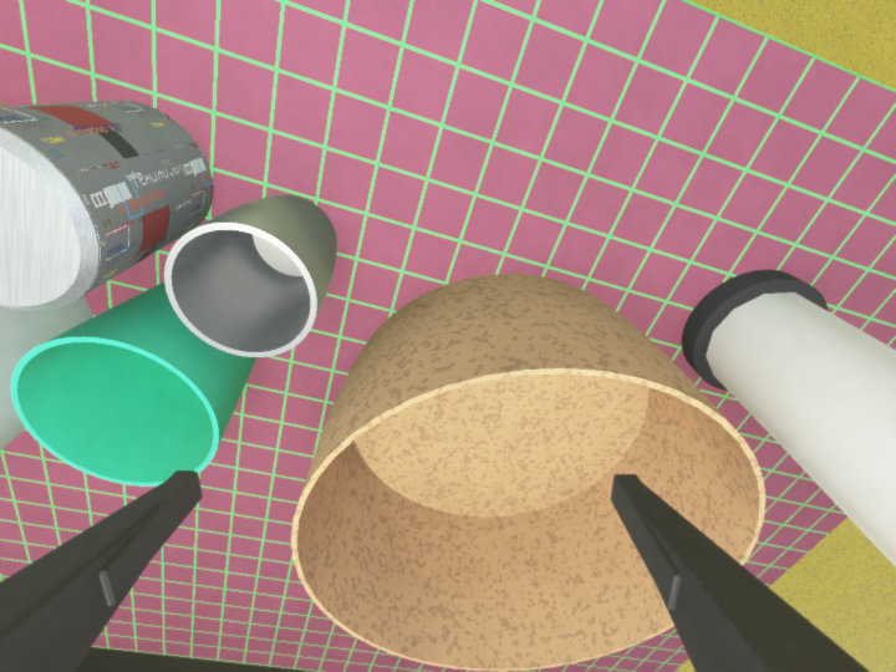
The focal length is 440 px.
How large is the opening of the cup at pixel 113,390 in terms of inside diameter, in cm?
9 centimetres
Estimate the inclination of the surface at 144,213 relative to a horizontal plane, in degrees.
90°
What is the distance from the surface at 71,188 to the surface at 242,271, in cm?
10 centimetres
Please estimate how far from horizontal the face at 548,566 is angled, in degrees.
86°
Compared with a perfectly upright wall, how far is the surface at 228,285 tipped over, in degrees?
4°
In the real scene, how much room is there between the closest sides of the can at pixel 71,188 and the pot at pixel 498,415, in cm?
12 centimetres
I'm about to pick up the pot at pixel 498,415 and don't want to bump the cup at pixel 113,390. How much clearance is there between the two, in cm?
5 centimetres
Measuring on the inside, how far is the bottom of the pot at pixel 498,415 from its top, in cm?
12 centimetres
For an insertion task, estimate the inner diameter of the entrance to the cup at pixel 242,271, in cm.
6 centimetres
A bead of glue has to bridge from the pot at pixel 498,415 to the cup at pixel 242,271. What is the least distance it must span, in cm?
4 centimetres
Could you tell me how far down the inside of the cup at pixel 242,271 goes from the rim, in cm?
8 centimetres
